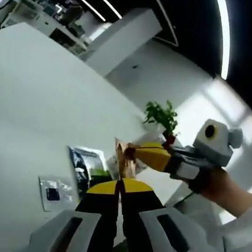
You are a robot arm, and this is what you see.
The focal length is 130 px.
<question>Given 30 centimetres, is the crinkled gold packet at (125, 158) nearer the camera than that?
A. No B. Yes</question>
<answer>B</answer>
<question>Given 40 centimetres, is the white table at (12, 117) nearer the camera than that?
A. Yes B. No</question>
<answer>A</answer>
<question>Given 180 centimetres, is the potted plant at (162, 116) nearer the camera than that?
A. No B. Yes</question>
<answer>B</answer>
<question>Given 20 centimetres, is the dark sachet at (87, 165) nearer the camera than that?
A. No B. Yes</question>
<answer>A</answer>
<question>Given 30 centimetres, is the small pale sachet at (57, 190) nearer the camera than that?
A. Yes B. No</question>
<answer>A</answer>
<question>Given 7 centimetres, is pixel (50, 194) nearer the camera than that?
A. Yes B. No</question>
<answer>B</answer>
